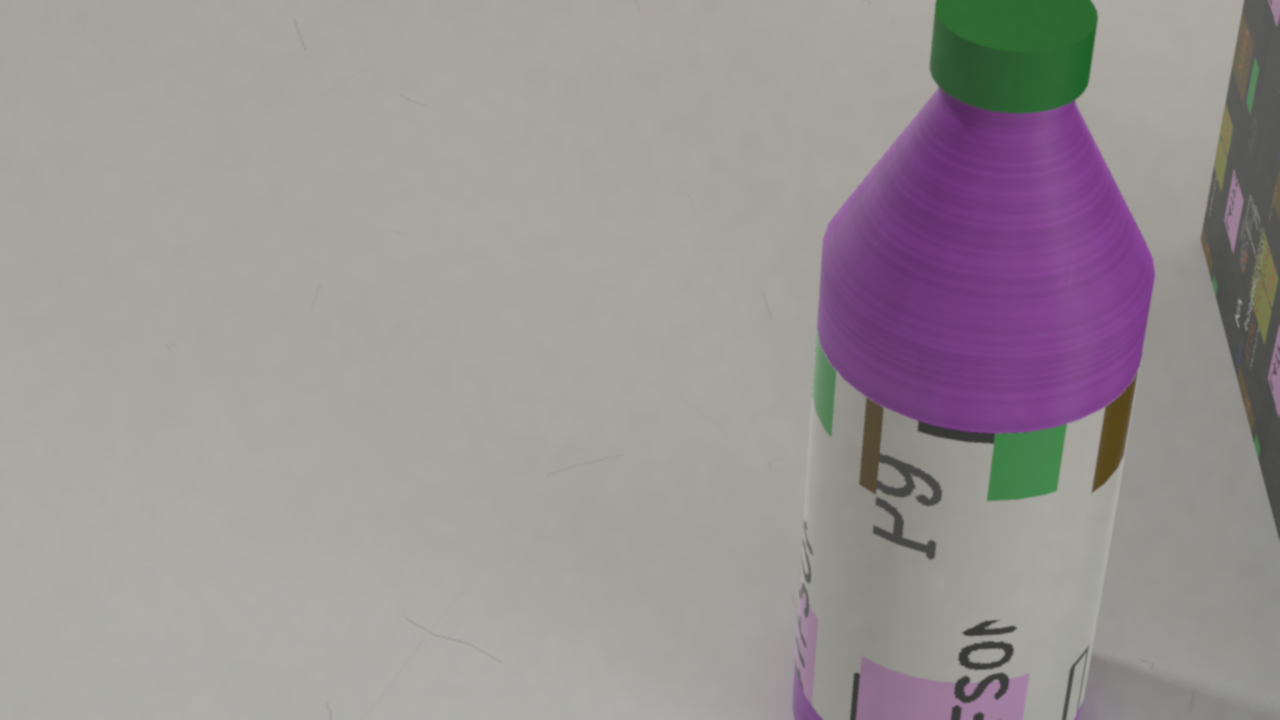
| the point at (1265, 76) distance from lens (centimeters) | 63.4 |
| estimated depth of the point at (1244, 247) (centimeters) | 65.3 |
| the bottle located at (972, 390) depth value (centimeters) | 46.1 |
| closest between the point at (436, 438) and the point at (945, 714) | point at (945, 714) |
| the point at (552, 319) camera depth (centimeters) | 67.8 |
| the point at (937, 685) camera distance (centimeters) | 51.0 |
